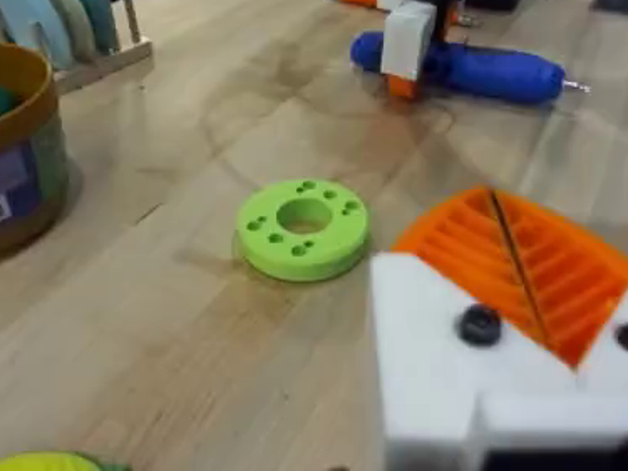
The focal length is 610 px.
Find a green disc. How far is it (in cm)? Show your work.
Pixel: (303, 218)
Opposite edges: (236, 230), (367, 230)
Size in the image = 367 - 236 = 131 px
Physical size: about 8.6 cm
Depth = focal length * physical size / size in the image = 610 * 8.6 / 131 = 40.0 cm
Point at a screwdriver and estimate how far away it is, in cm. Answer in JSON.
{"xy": [519, 77], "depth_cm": 56.2}
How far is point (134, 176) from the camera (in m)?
0.480
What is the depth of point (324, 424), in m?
0.311
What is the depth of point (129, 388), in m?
0.326
